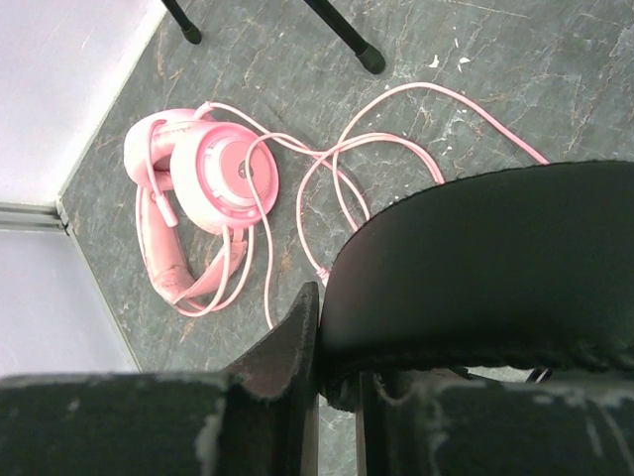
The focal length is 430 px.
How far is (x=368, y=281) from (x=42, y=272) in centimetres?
72.4

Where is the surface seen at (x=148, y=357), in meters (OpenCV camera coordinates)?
(-0.213, 0.151, 0.555)

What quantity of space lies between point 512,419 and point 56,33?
0.666 m

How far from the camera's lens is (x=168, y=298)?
1.542ft

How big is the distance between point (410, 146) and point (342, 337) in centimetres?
30.1

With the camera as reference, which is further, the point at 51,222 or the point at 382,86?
the point at 51,222

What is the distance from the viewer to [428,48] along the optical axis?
0.361m

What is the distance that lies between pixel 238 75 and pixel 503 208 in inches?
18.46

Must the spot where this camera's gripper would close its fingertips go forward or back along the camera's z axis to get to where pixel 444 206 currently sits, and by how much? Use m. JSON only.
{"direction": "back", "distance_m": 0.075}

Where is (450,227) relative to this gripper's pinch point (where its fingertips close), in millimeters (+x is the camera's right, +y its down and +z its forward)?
(15, -21, -78)

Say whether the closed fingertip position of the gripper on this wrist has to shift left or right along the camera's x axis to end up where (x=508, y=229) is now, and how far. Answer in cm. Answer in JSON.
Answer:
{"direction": "right", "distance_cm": 2.2}

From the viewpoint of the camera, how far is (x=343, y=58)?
40.9cm

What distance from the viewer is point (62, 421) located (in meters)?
0.033

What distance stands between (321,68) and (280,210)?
146mm

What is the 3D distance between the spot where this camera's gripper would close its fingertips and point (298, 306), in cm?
3.0

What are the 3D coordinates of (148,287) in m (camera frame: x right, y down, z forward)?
(-0.215, 0.063, 0.560)

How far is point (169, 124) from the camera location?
0.405 meters

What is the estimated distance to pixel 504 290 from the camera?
6.2cm

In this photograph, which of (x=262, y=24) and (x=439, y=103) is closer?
(x=439, y=103)

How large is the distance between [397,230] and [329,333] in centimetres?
2.6

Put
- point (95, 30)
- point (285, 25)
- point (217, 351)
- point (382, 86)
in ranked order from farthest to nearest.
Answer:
point (95, 30)
point (217, 351)
point (285, 25)
point (382, 86)

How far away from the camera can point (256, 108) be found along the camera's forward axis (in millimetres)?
469

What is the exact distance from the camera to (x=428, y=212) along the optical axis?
7.6 cm

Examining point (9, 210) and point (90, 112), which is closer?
point (90, 112)

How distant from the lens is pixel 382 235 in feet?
0.272

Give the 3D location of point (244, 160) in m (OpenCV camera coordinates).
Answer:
(-0.065, -0.071, 0.395)

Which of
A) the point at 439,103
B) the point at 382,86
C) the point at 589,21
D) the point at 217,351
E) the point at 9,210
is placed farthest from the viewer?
the point at 9,210
